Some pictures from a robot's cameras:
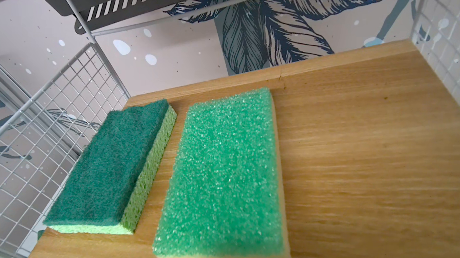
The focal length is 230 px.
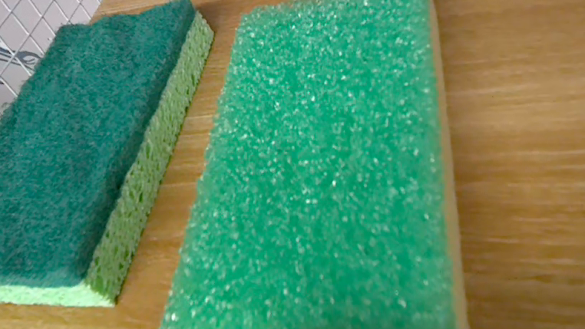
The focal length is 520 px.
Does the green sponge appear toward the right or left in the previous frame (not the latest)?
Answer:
left
